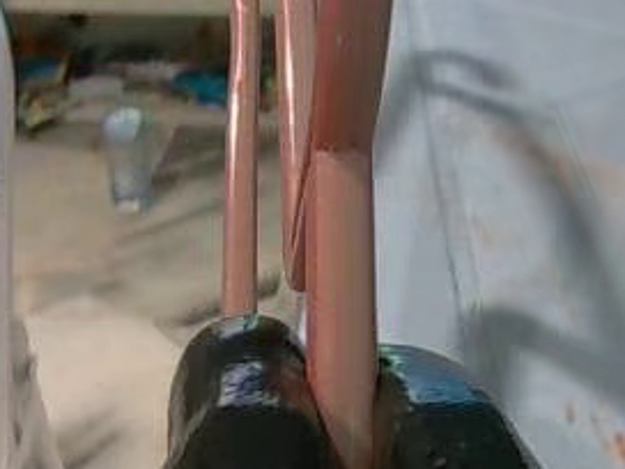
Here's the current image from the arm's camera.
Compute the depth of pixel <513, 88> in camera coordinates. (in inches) 12.7
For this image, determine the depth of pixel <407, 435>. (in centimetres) 7.1
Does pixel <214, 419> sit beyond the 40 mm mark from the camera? yes
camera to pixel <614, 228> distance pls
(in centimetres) 23.6
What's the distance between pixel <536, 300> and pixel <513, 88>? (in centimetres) 13.3
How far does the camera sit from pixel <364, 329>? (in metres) 0.083
